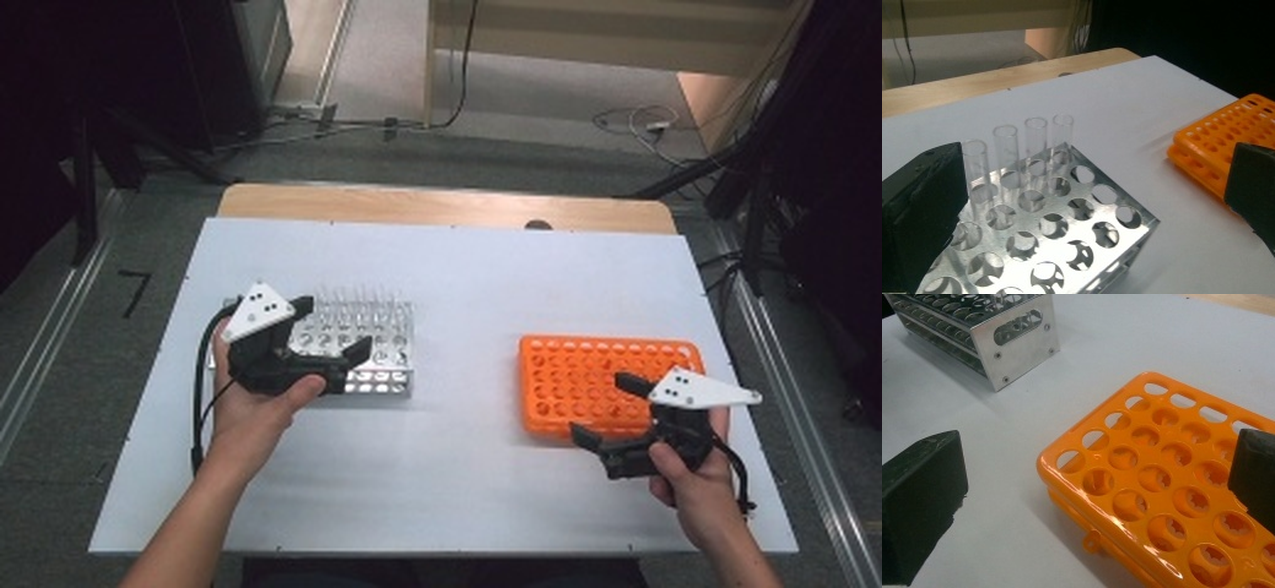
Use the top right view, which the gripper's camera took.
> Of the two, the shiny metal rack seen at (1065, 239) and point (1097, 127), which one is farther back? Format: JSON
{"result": "point (1097, 127)"}
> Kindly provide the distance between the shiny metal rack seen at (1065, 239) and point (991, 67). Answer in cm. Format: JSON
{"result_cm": 191.2}
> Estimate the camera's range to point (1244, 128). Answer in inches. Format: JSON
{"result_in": 14.2}
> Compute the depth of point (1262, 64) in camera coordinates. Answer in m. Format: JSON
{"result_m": 0.996}
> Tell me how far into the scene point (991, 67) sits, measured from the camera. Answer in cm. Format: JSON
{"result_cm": 186.5}
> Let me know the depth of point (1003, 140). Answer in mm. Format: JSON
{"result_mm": 165}
